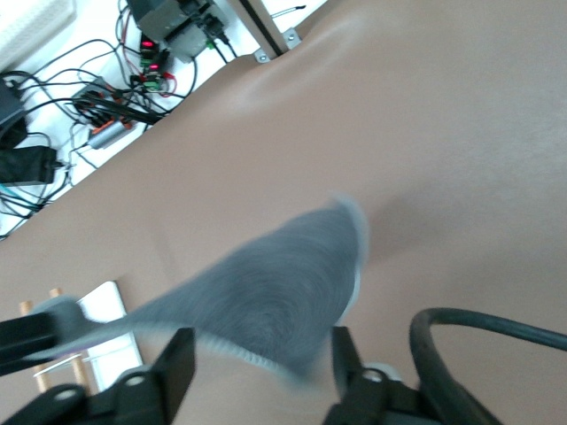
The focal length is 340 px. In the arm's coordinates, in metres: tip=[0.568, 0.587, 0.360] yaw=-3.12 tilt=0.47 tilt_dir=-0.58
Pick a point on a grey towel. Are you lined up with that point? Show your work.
Grey towel: at (268, 305)
Going straight down, the gripper lands at: (302, 320)
Error right in the image ~ -0.015 m
Error up in the image ~ 0.011 m
Image right, in the arm's axes = (cos(yaw), sin(yaw)) = (cos(-3.12), sin(-3.12)) = (-1.000, -0.022)
Image up, in the arm's axes = (-sin(yaw), cos(yaw)) = (0.022, -1.000)
Move = error right * image right + error up * image up = -0.015 * (-1.000, -0.022) + 0.011 * (0.022, -1.000) = (0.015, -0.011) m
New position = tip + move = (0.568, 0.587) + (0.015, -0.011) = (0.583, 0.576) m
Distance to move = sqrt(0.015**2 + (-0.011)**2) = 0.019 m
Lined up (within 0.02 m)? 0.019 < 0.02, so yes
